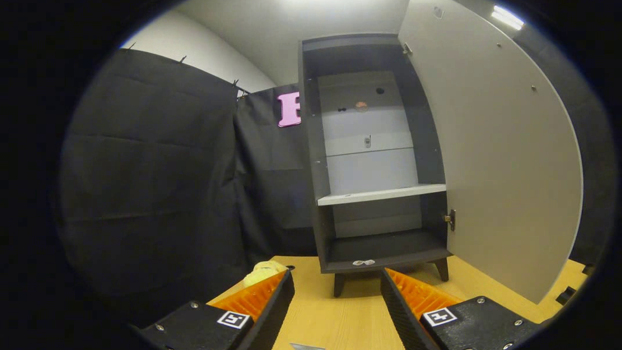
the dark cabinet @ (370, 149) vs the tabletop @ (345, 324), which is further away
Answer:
The dark cabinet lies farther out.
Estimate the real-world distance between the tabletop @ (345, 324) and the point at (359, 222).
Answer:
Around 0.421 meters, point to point.
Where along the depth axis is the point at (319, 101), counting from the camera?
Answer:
It's about 0.719 meters away.
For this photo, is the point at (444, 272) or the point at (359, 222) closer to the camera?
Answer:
The point at (444, 272) is closer.
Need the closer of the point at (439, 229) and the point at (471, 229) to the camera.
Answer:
The point at (471, 229) is the nearer one.
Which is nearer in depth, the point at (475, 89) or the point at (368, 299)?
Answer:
I'd say the point at (475, 89).
